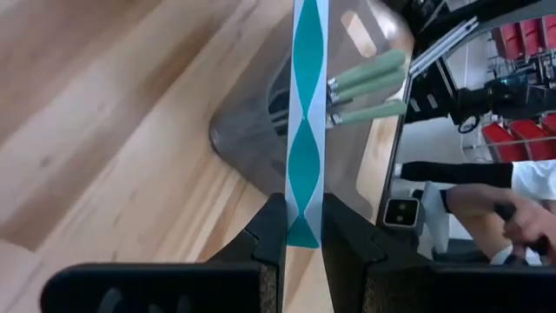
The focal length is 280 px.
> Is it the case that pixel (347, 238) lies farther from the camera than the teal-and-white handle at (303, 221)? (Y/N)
N.
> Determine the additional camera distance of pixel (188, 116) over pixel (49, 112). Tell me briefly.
Just about 2.4 in.
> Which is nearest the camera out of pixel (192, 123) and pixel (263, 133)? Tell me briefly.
I'd say pixel (192, 123).
